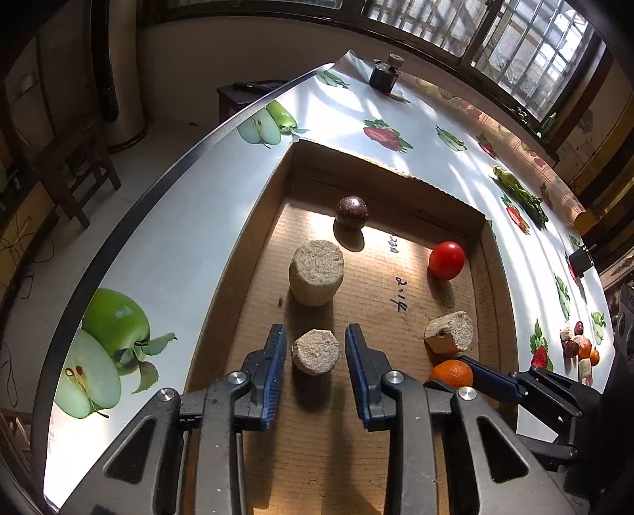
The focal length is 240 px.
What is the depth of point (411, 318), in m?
0.162
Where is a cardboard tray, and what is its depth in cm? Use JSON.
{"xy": [396, 186], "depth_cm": 19.4}
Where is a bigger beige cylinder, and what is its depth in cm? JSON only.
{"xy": [316, 272], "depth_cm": 12.9}
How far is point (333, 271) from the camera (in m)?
0.132
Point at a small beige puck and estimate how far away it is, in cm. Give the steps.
Position in the image: (316, 351)
Opposite edges: (304, 334), (328, 372)
Span in the image = sqrt((328 - 304)**2 + (372 - 334)**2) = 45 px
True span ~ 2.3 cm
Depth = focal length * true span / span in the image = 240 * 2.3 / 45 = 12.3 cm
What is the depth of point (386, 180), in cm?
19.1
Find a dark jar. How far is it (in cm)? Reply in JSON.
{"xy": [384, 75], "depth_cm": 38.5}
